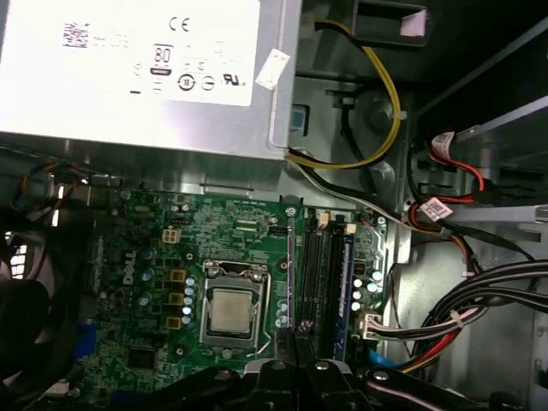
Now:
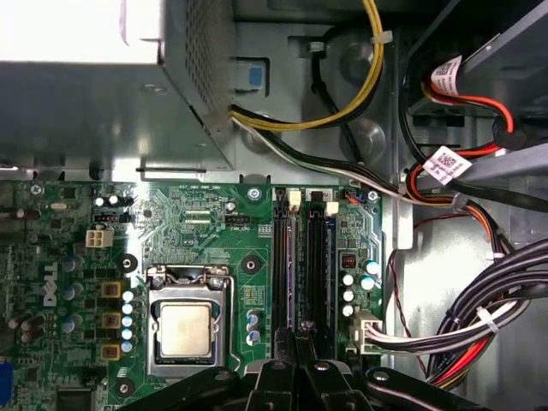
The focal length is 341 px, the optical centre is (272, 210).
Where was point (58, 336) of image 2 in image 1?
[132, 307]
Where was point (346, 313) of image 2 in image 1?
[354, 308]
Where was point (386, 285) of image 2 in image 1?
[386, 289]
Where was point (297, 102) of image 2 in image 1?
[328, 141]
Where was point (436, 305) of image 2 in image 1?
[422, 306]
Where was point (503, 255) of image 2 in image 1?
[473, 274]
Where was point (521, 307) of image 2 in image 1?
[481, 312]
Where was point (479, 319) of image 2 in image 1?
[451, 318]
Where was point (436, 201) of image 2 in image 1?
[428, 230]
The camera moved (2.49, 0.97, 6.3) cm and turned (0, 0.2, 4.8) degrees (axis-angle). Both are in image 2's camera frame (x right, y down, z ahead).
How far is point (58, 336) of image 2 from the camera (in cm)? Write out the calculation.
Same point in image 1: (132, 307)
Lens distortion: small
With the camera's turn undone = (132, 307) rotated by (0, -0.2, -4.8) degrees = (139, 319)
Shift in x = 139 - 58 = 81 px
Pixels from centre = 139 - 272 = -133 px
Depth = (focal length * move right - pixels from centre * move ahead) / shift = (341 * 2.49 - (-133) * 6.3) / 81 = (849.09 - (-837.9)) / 81 = 1686.99 / 81 = 20.8 cm
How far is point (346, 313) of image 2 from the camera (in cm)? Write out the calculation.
Same point in image 1: (354, 308)
Lens distortion: small
With the camera's turn undone = (354, 308) rotated by (0, -0.2, -4.8) degrees = (361, 301)
Shift in x = 361 - 346 = 15 px
Pixels from centre = 361 - 272 = 89 px
Depth = (focal length * move right - pixels from centre * move ahead) / shift = (341 * 2.49 - 89 * 6.3) / 15 = (849.09 - 560.7) / 15 = 288.39 / 15 = 19.2 cm
